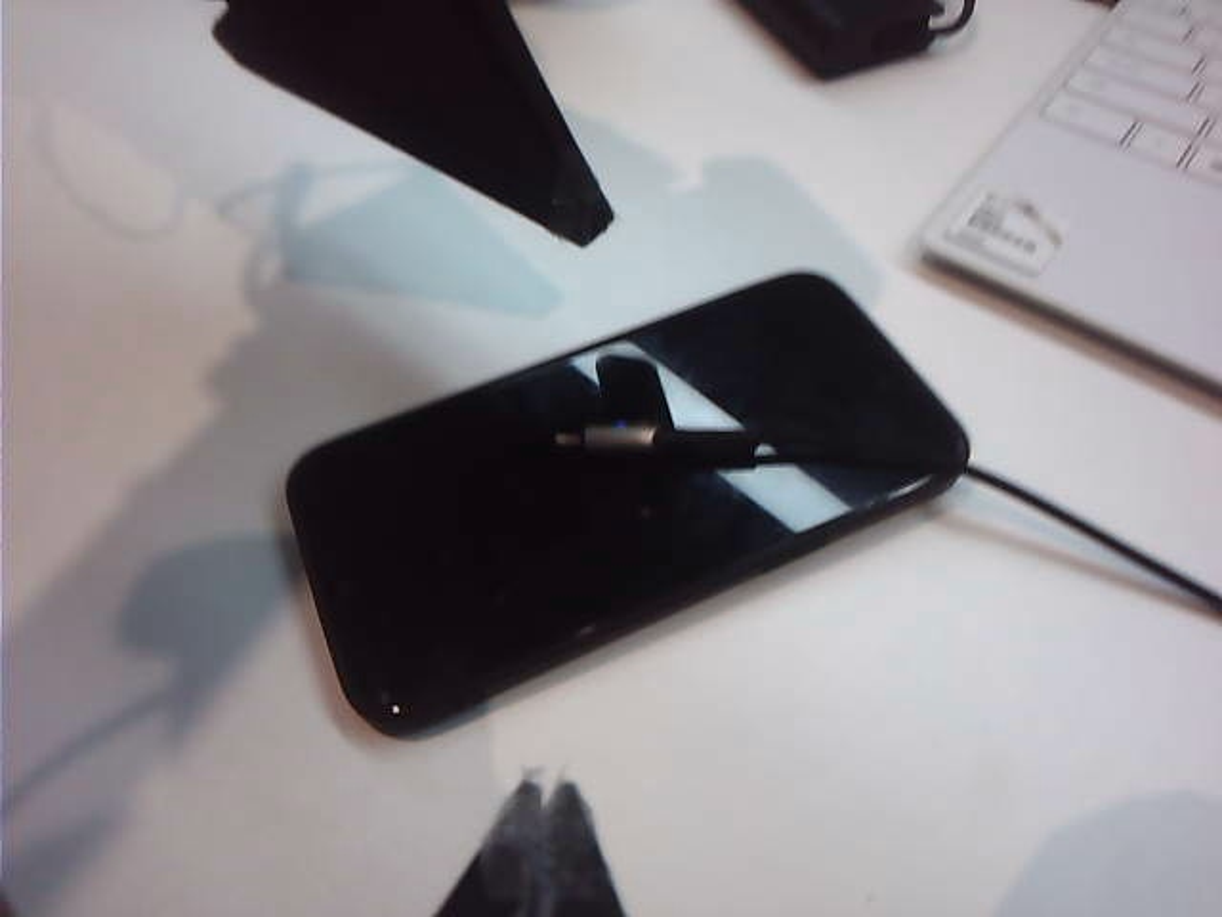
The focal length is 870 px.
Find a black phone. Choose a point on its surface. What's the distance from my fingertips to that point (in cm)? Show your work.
Where the fingertips would meet: at (541, 793), depth ≈ 9.6 cm
Black phone: at (472, 554), depth ≈ 20.5 cm
Forward = object depth − fingertip depth = 20.5 − 9.6 = 10.9 cm
Right of the fingertips ≈ -2.6 cm
Down from the fingertips ≈ -1.4 cm
Straight-line distance = √(forward² + right² + down²) = √(10.9² + (-2.6)² + (-1.4)²) = 11.3 cm
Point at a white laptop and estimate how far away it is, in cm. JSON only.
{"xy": [1089, 211], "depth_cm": 27.6}
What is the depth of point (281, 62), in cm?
16.3
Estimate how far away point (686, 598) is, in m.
0.20
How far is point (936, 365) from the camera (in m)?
0.25
